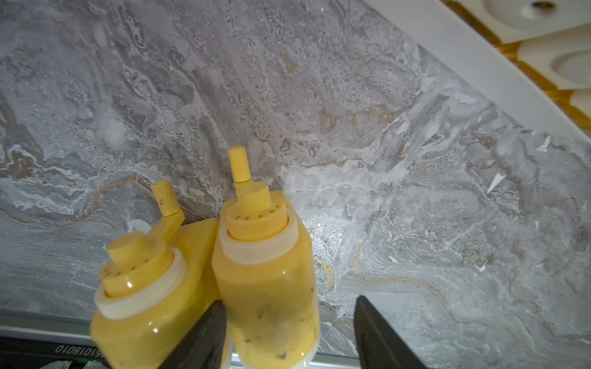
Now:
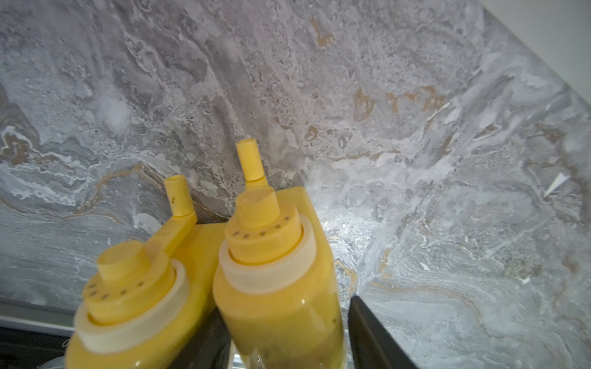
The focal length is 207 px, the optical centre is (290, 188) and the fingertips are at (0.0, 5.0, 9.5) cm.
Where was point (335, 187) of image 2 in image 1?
[309, 190]
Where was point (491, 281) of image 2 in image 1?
[452, 270]
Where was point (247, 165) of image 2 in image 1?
[236, 168]
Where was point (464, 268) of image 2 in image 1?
[427, 259]
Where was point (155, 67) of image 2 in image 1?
[149, 92]
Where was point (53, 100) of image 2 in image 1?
[58, 121]
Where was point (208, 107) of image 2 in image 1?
[195, 125]
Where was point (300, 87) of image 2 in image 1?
[274, 107]
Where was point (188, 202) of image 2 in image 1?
[176, 203]
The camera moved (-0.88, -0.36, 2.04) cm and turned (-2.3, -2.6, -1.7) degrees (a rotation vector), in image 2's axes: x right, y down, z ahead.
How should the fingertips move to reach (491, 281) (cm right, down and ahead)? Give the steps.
Same point in image 1: (452, 270)
Lens distortion: small
With the camera's turn undone = (452, 270) rotated by (2.3, 2.6, 1.7) degrees = (462, 268)
Parallax in x = 462 − 491 = -29 px
Pixels from centre = 462 − 290 = 172 px
Depth = (focal length × move right − pixels from centre × move ahead) ÷ parallax = (207 × (-0.88) − 172 × 2.04) ÷ (-29) = (-182.16 − 350.88) ÷ (-29) = -533.04 ÷ (-29) = 18.4 cm
Right of the camera ≈ 18.0 cm
Down from the camera ≈ 7.7 cm
Offset = (right, down, depth) − fingertips = (18.0, 7.7, 18.4) − (0.0, 5.0, 9.5) = (18.0, 2.7, 8.9) cm
Between the fingers? no
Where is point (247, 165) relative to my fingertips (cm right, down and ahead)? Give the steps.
Same point in image 1: (236, 168)
Lens distortion: small
With the camera's turn undone = (236, 168) rotated by (2.3, 2.6, 1.7) degrees = (246, 158)
Parallax in y = 158 − 165 = -7 px, too small to triangulate
Depth by eye ≈ 10.9 cm
Right of the camera = (x − centre x) × depth ÷ focal length = (247 − 290) × 10.9 ÷ 207 = -2.3 cm
Down from the camera = (y − centre y) × depth ÷ focal length = (165 − 188) × 10.9 ÷ 207 = -1.2 cm
Offset = (right, down, depth) − fingertips = (-2.3, -1.2, 10.9) − (0.0, 5.0, 9.5) = (-2.3, -6.2, 1.4) cm
Between the fingers? no
